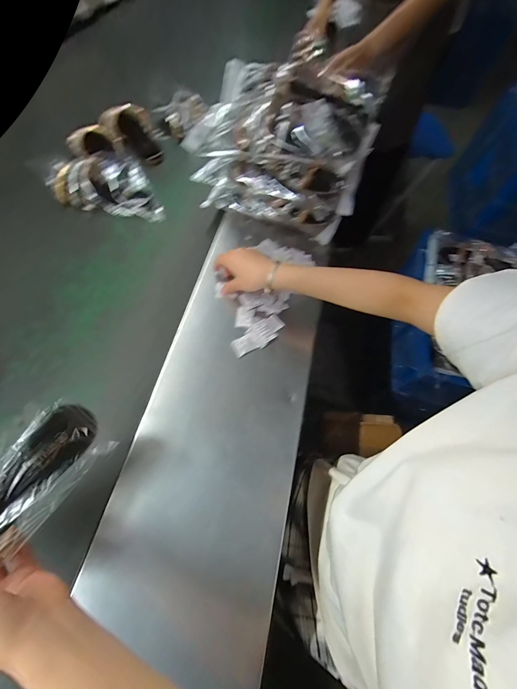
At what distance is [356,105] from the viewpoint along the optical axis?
478 mm

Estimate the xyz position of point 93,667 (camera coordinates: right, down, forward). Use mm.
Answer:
(-131, 257, 218)

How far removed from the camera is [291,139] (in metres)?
0.43

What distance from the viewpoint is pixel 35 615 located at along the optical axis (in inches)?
8.79

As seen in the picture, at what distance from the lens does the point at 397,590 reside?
0.25 metres

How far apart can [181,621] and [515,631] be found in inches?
15.72

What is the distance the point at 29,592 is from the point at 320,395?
3.352 feet

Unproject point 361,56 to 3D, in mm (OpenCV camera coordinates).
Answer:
(264, -737, 700)

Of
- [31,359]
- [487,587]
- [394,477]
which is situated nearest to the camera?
[487,587]

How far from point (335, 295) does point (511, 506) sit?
306 mm

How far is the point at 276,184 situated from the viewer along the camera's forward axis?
52.2 centimetres

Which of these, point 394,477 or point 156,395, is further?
point 156,395

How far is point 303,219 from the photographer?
55.5 cm

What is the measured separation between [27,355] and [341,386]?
1021mm

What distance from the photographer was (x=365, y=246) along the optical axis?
159.9cm

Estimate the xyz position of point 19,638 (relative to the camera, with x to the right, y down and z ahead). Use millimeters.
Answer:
(-184, 226, 211)

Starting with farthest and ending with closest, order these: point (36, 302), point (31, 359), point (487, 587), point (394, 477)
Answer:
point (36, 302)
point (31, 359)
point (394, 477)
point (487, 587)

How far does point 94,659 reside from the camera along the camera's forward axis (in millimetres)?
221

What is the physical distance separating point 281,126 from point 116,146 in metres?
0.53

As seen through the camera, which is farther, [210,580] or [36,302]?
[36,302]

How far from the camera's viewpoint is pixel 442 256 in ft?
2.80

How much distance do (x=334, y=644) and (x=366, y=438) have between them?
0.35m

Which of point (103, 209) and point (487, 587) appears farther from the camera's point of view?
point (103, 209)
